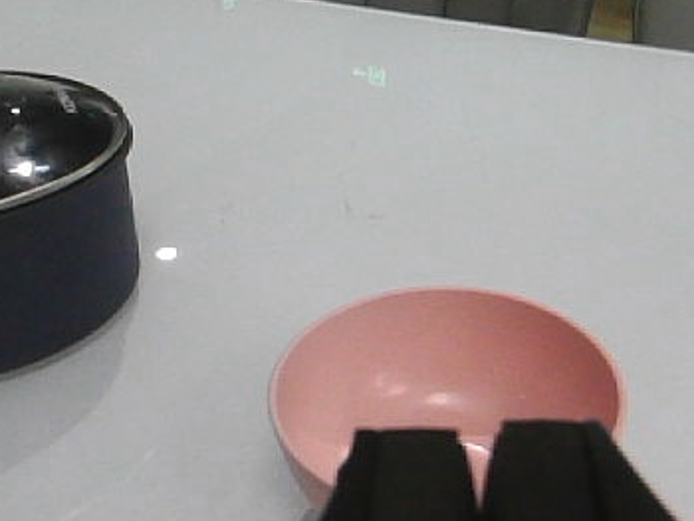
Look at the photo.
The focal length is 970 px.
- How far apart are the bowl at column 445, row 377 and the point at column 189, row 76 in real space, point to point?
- 466 mm
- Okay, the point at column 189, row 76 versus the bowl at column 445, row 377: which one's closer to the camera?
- the bowl at column 445, row 377
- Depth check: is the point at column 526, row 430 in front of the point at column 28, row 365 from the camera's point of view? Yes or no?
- yes
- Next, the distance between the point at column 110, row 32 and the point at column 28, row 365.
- 496 mm
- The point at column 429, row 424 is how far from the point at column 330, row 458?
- 46 mm
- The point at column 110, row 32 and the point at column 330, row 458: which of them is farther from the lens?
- the point at column 110, row 32
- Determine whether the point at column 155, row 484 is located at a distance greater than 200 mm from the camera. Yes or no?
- yes
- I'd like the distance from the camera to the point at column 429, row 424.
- 411 mm
